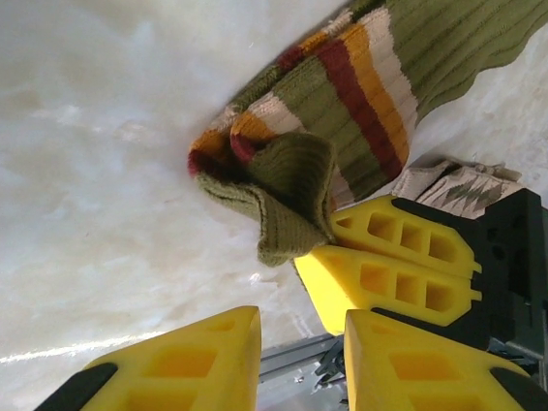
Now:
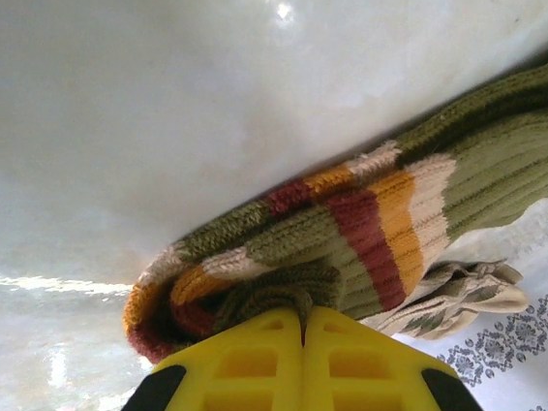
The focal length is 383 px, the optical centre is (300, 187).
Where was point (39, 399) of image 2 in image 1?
[160, 276]
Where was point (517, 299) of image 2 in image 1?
hidden
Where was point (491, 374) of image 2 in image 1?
hidden
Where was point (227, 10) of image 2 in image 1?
out of view
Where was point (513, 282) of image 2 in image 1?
[514, 180]
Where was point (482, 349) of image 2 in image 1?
hidden
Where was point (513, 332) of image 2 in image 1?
hidden
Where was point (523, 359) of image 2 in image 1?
out of view
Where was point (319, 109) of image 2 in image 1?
out of view
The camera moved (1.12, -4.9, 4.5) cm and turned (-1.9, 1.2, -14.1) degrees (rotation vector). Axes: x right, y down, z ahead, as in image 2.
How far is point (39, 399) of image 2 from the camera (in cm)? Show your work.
Match in image 1: (160, 276)
Lens distortion: small
With the camera's turn undone = (160, 276) rotated by (1.9, -1.2, 14.1) degrees = (136, 226)
Parallax in y = 226 − 399 = -173 px
Pixels from centre = 226 − 187 = 39 px
Depth = (focal length × move down − pixels from centre × move ahead) ÷ parallax = (383 × (-4.9) − 39 × 4.5) ÷ (-173) = (-1876.7 − 175.5) ÷ (-173) = -2052.2 ÷ (-173) = 11.9 cm
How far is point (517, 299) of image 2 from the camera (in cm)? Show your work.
Match in image 1: hidden, so can't triangulate
Estimated depth ≈ 31.4 cm
